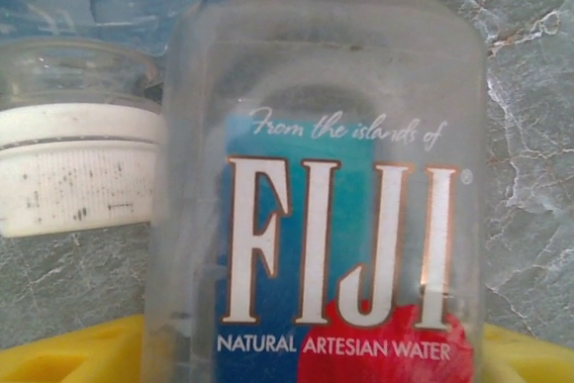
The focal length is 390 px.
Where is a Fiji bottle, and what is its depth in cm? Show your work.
Pixel: (315, 292)
Edges: (159, 189), (480, 194)
Apparent span = sqrt((480 - 159)**2 + (194 - 189)**2) = 321 px
True span ~ 4.8 cm
Depth = focal length * true span / apparent span = 390 * 4.8 / 321 = 5.8 cm
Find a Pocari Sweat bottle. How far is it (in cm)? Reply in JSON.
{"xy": [47, 141], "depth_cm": 6.5}
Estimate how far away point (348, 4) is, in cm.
5.7
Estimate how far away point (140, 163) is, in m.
0.070
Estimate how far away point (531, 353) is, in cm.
7.0
